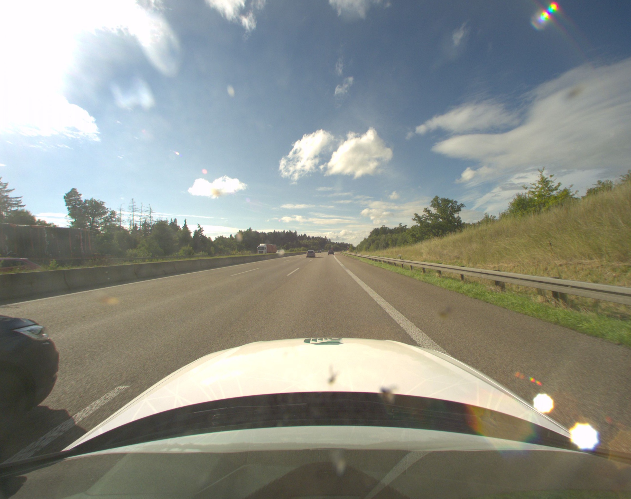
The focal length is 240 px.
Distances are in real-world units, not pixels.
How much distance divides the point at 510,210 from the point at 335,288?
13879 millimetres

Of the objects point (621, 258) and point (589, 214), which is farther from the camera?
point (589, 214)

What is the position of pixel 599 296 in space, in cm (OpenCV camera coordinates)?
(540, 92, 456)

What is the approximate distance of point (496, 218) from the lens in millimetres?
15645

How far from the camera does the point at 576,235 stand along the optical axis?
27.3ft

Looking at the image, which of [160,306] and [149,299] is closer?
[160,306]

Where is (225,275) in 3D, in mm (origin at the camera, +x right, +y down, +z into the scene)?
(-5807, 1667, 14481)

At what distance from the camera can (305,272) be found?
15.7 metres

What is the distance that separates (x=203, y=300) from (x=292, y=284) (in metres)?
3.98

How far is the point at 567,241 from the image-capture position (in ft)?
28.5

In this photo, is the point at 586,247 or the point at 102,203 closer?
the point at 586,247

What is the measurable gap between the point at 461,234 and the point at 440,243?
1955 millimetres

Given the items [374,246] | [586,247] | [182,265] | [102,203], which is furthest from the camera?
[102,203]

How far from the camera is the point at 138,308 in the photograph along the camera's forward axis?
20.9ft

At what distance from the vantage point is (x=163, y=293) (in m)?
8.56

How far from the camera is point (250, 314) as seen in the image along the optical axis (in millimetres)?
5560

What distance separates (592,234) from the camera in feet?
25.5

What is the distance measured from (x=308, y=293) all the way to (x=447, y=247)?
14.3m

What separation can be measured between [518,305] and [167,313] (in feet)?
28.2

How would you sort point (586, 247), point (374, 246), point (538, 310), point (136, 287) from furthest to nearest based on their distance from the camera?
point (374, 246) > point (136, 287) > point (586, 247) > point (538, 310)

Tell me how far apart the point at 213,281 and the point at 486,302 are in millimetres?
11311

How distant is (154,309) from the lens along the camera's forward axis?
20.5 feet

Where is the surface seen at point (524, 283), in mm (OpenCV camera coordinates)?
(5457, 942, 6283)
